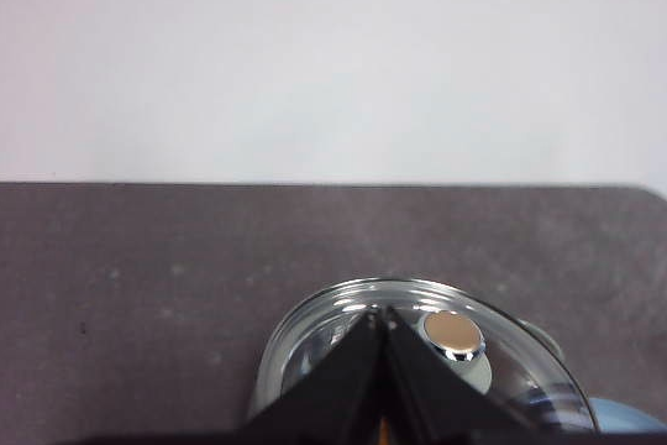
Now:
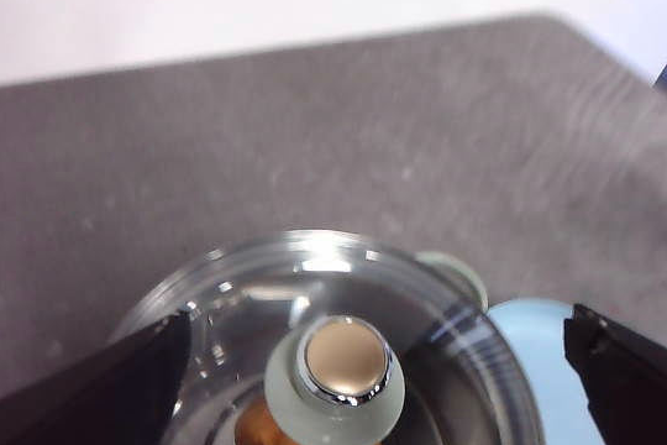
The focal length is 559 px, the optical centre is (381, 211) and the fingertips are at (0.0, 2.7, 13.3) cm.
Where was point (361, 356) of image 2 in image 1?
[464, 335]
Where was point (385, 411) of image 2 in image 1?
[480, 376]
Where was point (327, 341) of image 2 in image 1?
[440, 322]
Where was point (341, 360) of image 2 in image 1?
[449, 334]
